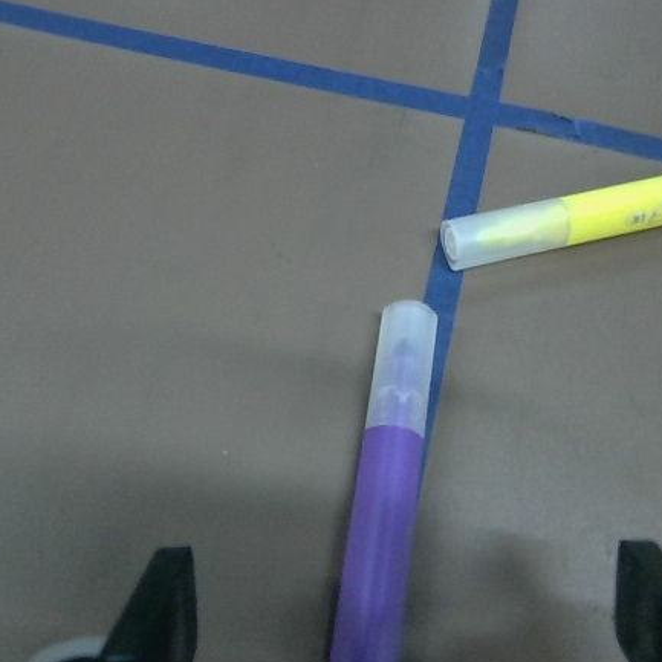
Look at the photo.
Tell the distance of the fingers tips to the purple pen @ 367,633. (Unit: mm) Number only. 18
